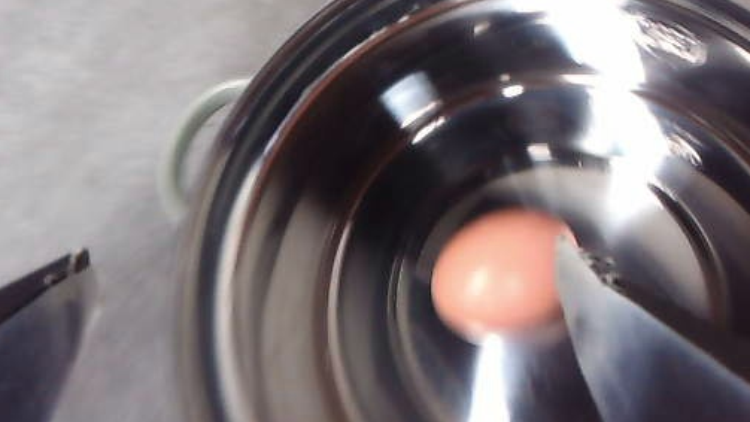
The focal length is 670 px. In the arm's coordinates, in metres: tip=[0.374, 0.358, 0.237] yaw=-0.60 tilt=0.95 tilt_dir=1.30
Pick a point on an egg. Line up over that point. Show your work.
Egg: at (500, 272)
Going straight down, the gripper lands at: (495, 391)
Gap right in the picture ~ 0.012 m
Gap up in the picture ~ 0.035 m
Picture right, in the arm's axes = (cos(yaw), sin(yaw)) = (cos(-0.60), sin(-0.60)) = (0.825, -0.565)
Picture up, in the arm's axes = (-sin(yaw), cos(yaw)) = (0.565, 0.825)
Move = gap right * picture right + gap up * picture up = 0.012 * (0.825, -0.565) + 0.035 * (0.565, 0.825) = (0.030, 0.022) m
New position = tip + move = (0.374, 0.358) + (0.030, 0.022) = (0.404, 0.380) m
Distance to move = sqrt(0.030**2 + 0.022**2) = 0.037 m
Lined up already (within 0.02 m)? 0.037 >= 0.02, so no
